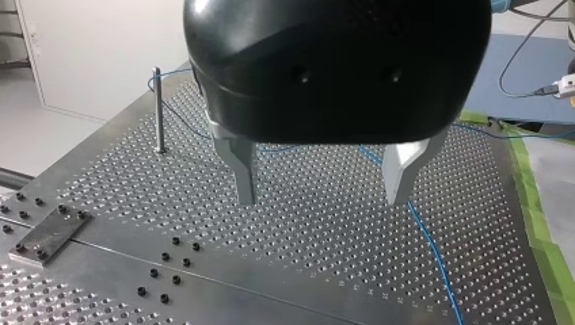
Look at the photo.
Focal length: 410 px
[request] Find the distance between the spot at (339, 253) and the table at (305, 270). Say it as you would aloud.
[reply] six centimetres
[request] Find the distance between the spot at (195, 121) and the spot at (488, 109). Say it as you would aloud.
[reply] seventy-six centimetres
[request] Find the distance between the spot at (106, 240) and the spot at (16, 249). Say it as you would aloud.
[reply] ten centimetres
